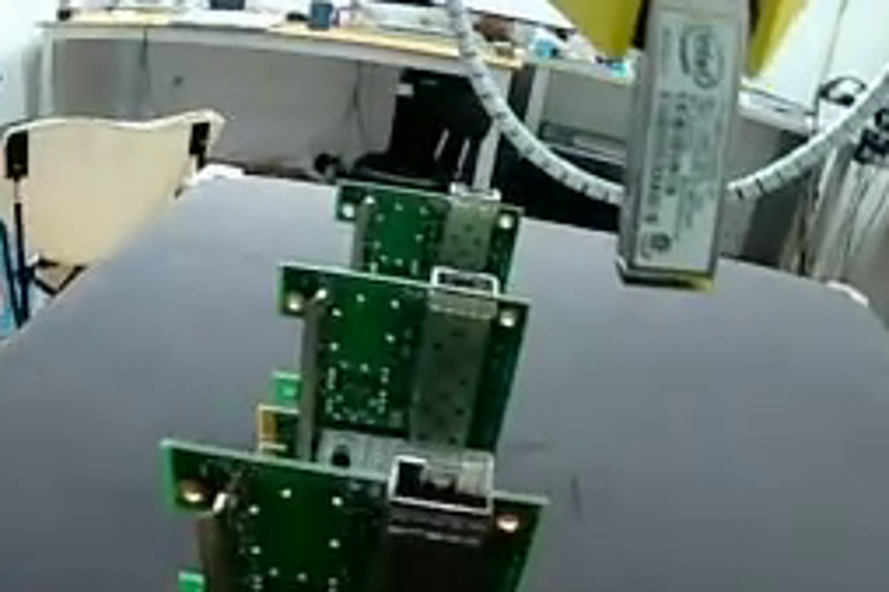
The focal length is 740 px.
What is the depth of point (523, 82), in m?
2.461
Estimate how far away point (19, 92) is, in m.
2.153
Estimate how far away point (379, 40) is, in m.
2.161
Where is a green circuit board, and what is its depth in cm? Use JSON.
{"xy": [414, 232], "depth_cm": 24.8}
